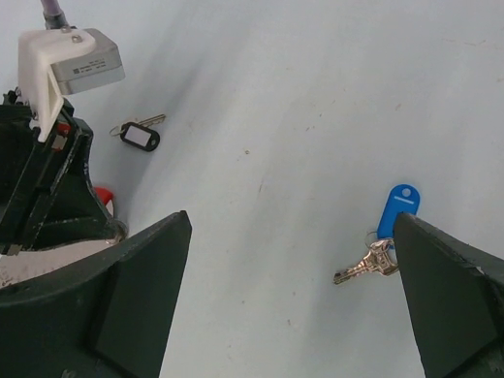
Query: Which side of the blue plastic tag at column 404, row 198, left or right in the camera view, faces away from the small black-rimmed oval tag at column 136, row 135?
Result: Right
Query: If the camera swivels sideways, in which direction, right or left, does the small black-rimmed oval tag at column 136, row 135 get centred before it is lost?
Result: Left
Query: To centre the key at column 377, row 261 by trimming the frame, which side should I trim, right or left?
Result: Left
